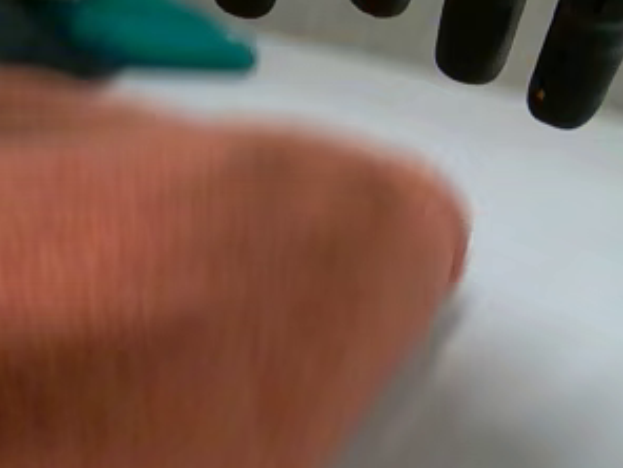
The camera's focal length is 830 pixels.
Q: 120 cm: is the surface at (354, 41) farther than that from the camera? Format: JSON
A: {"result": false}
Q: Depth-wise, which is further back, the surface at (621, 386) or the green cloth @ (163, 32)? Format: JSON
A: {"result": "green cloth @ (163, 32)"}
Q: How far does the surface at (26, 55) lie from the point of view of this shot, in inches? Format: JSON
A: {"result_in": 16.7}
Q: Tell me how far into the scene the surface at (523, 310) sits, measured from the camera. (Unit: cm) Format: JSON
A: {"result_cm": 28.2}
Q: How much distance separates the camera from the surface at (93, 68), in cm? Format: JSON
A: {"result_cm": 50.4}
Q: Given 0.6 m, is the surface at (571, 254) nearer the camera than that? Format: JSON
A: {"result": true}
